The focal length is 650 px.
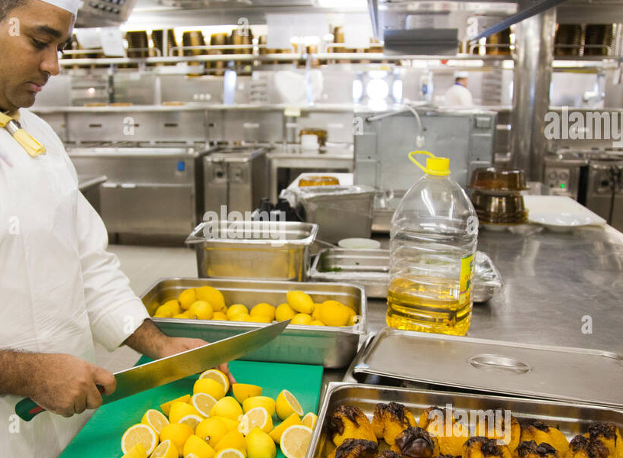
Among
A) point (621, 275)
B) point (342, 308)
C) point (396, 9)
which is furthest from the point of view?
point (396, 9)

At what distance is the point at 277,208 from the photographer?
2.83 meters

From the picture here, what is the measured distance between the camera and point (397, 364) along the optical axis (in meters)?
1.46

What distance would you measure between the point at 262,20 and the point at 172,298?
6878mm

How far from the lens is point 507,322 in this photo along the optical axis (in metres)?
2.06

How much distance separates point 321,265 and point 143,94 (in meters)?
6.69

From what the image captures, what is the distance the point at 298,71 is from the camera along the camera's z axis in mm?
8129

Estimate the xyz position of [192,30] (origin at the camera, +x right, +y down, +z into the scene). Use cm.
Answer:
(-154, -256, 834)

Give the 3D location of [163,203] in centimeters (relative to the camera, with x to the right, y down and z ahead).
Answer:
(-167, -29, 719)

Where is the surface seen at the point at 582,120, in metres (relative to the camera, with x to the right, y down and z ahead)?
(3.05, -1.22, 7.78)

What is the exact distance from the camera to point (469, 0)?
2.89 m

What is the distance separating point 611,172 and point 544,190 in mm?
2344

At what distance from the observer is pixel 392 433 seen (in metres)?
1.22

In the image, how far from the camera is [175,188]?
714cm

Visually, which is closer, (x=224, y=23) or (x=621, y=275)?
(x=621, y=275)

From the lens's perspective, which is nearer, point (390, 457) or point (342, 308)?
point (390, 457)

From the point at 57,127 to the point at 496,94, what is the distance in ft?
18.1

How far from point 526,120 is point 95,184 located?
4097 millimetres

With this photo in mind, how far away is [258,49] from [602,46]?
3.89m

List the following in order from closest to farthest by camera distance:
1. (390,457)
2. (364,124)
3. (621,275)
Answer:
(390,457) < (621,275) < (364,124)

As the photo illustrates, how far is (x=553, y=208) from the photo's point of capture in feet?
12.7

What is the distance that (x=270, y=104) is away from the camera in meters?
8.13
